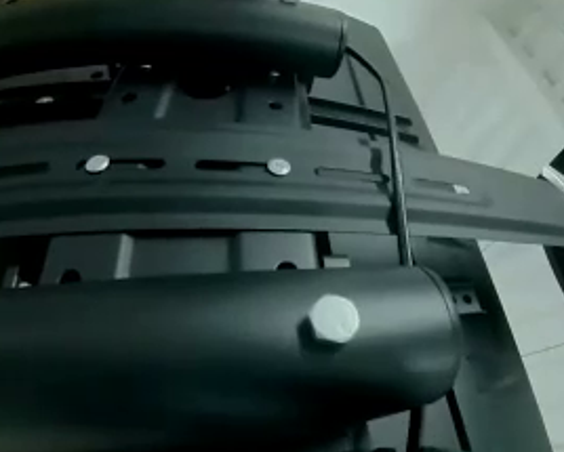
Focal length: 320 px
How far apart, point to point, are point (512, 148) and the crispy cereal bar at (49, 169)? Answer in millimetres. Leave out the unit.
Can't see any crispy cereal bar
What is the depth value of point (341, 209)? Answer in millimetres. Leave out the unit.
159
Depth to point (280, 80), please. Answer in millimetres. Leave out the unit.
229
